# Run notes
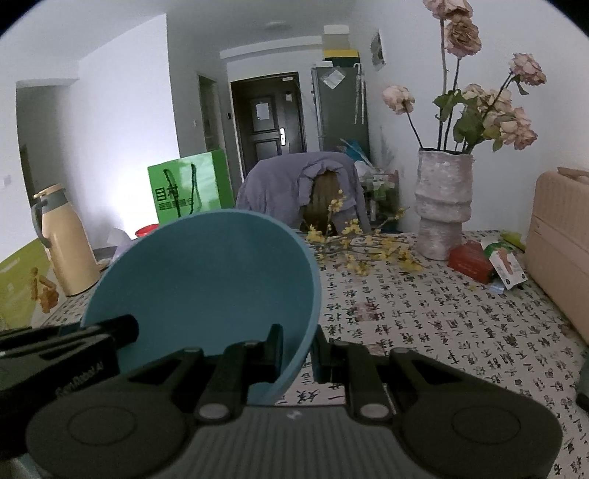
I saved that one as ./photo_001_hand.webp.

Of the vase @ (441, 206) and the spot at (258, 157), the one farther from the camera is the spot at (258, 157).
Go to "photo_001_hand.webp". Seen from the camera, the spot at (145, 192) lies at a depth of 2.80 metres.
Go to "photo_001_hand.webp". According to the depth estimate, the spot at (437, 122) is 1.14 metres from the camera.
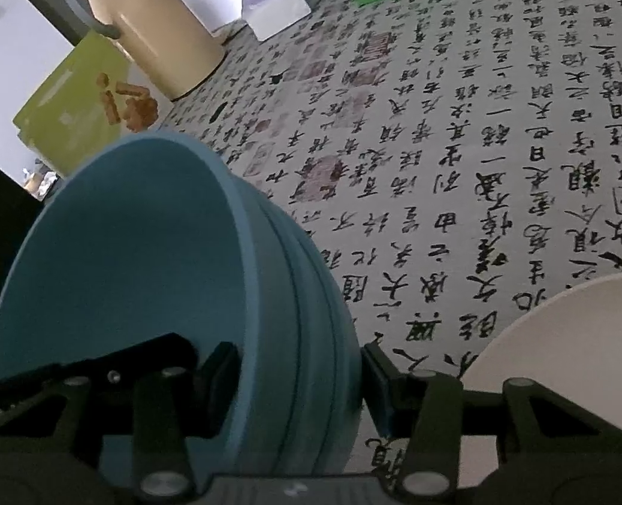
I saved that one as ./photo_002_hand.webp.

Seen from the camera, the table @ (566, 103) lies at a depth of 0.29 metres.
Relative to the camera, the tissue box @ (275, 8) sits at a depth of 0.64 metres.
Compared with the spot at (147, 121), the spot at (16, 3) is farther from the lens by 1.40 metres.
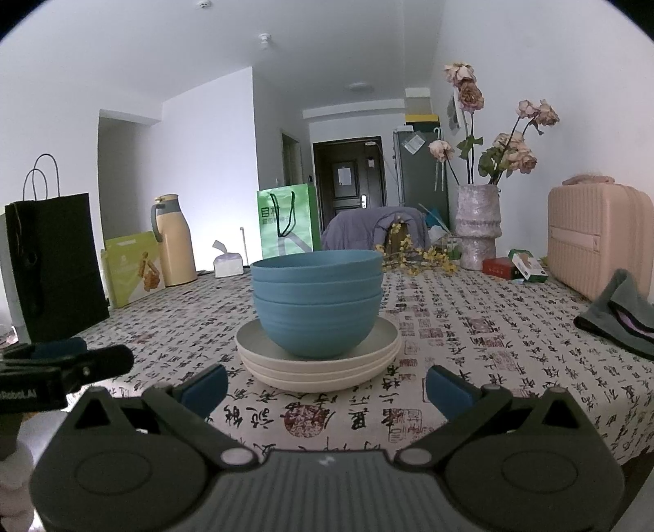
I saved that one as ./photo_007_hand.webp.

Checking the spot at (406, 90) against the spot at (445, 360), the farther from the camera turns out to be the spot at (406, 90).
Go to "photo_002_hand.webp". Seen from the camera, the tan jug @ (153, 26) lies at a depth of 0.63 metres.
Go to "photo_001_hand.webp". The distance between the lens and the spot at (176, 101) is 2.40 metres.
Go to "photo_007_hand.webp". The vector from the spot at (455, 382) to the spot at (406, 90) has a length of 4.59 metres.
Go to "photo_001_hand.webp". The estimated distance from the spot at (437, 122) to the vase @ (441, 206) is 0.98 metres.
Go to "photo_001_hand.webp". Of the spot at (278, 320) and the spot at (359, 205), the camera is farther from the spot at (359, 205).
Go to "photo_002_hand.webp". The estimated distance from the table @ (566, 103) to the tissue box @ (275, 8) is 0.51 metres.
